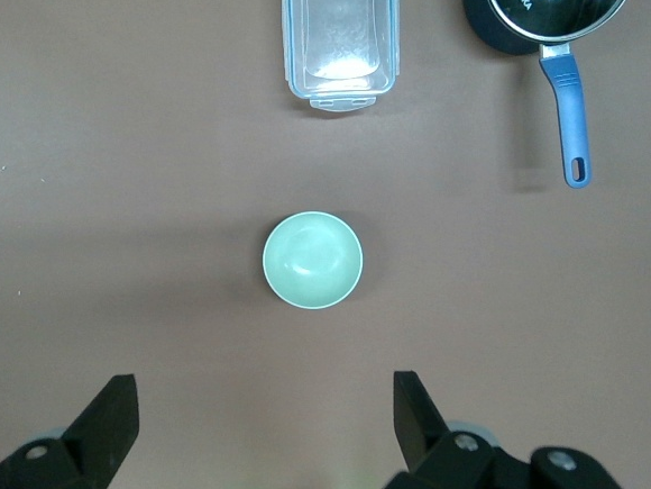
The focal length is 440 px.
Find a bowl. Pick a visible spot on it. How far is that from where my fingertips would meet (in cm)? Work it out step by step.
Where the fingertips would meet: pixel (266, 380), depth ≈ 16.4 cm
Bowl: pixel (312, 260), depth ≈ 63.1 cm
Ahead = object depth - fingertip depth = 63.1 - 16.4 = 46.7 cm
Right of the fingertips ≈ 3.7 cm
Down from the fingertips ≈ -0.5 cm
Distance = √(ahead² + right² + down²) = √(46.7² + 3.7² + (-0.5)²) = 46.8 cm
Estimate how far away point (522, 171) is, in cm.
60.6
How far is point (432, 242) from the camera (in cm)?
62.6
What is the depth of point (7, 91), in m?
0.613
